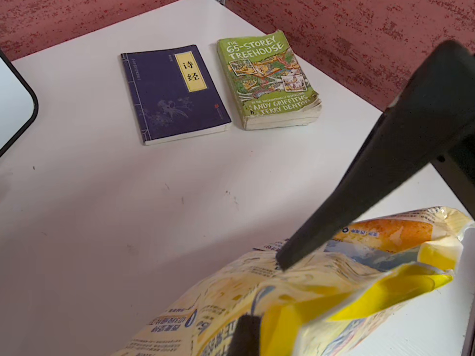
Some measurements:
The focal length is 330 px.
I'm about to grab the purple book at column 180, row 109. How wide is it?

Maybe 12.9 centimetres.

